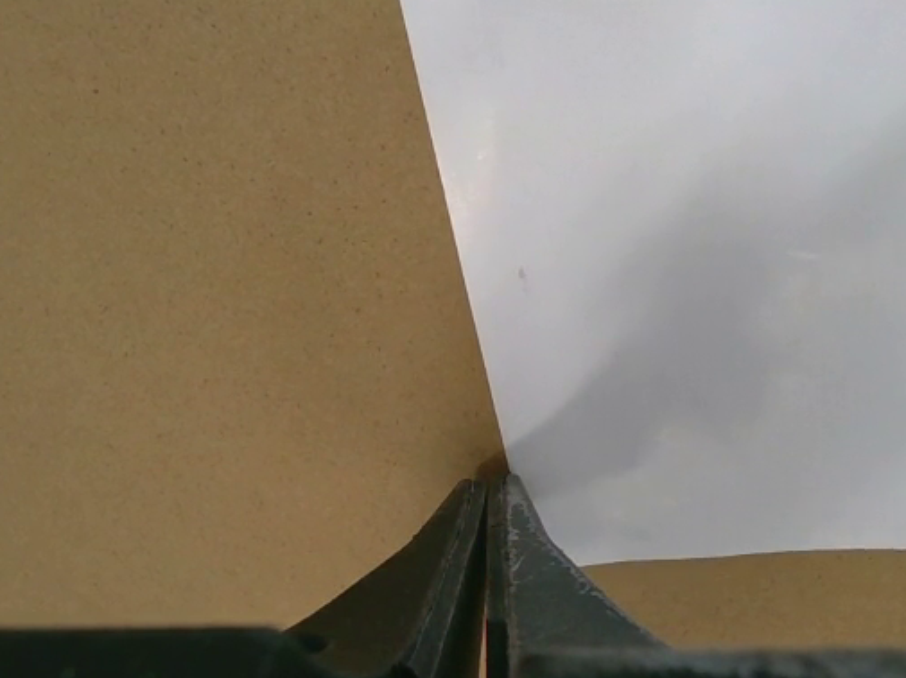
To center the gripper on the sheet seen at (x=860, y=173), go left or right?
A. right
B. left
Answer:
A.
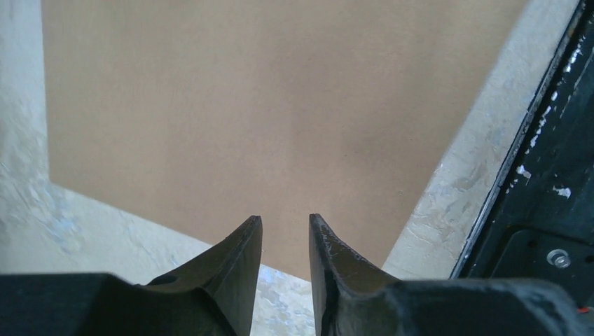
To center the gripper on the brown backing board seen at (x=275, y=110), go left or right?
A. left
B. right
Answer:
A.
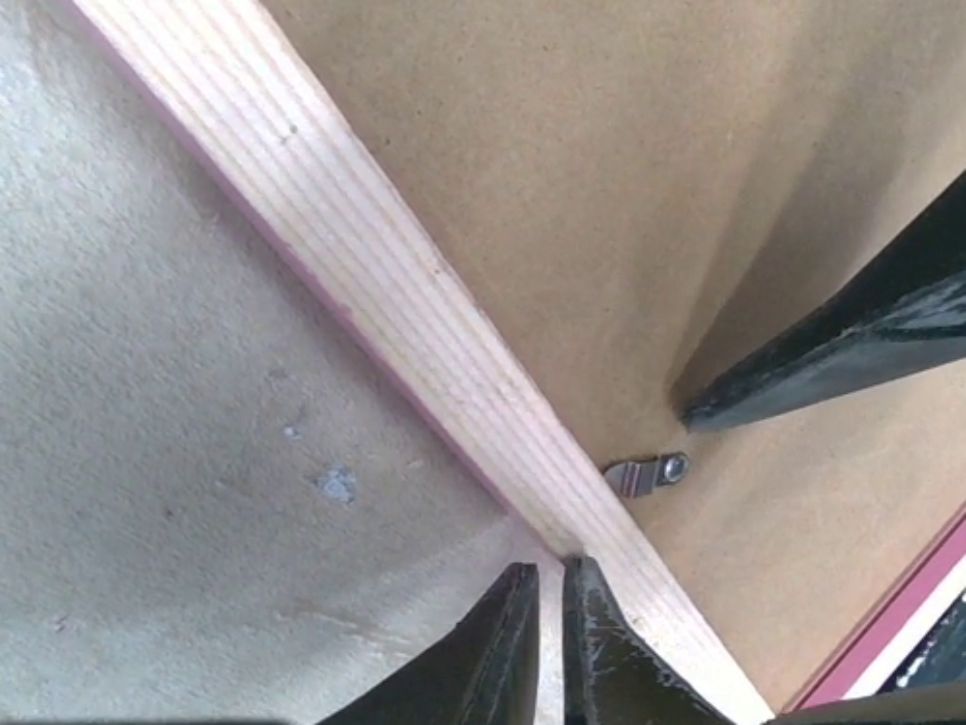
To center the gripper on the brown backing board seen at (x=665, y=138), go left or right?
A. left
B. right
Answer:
B.
